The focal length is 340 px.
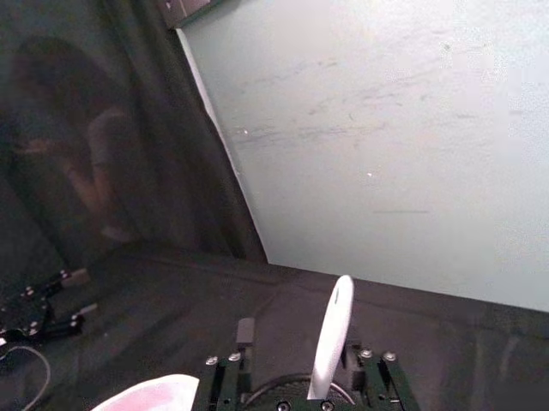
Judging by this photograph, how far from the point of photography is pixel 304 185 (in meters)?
0.86

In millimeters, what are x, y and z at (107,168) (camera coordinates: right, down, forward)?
(-428, -98, 865)

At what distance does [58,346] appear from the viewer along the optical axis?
0.55 metres

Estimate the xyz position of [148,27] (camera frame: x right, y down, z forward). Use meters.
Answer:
(-0.312, -0.446, 0.836)

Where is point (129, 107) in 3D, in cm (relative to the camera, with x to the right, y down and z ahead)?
(-37.0, -25.2, 85.8)

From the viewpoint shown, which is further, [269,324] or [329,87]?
[329,87]

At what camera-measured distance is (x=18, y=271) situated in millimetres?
775

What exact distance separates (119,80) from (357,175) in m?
0.63

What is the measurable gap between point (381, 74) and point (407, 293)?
1.352 feet

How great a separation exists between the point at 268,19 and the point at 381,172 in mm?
403

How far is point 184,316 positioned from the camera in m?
0.52

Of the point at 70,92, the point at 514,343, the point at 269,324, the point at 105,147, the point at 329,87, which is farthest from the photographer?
the point at 105,147

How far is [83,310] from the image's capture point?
412mm

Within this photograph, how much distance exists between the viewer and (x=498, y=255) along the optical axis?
644 millimetres

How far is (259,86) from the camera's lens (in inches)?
31.74

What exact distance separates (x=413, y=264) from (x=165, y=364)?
57.3 centimetres

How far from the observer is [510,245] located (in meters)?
0.62

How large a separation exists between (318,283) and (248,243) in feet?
1.86

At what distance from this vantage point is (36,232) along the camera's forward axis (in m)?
0.79

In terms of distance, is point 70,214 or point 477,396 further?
point 70,214

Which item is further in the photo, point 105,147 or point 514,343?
point 105,147

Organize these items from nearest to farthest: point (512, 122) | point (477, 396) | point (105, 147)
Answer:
point (477, 396)
point (512, 122)
point (105, 147)

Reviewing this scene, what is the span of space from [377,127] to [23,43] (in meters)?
0.78
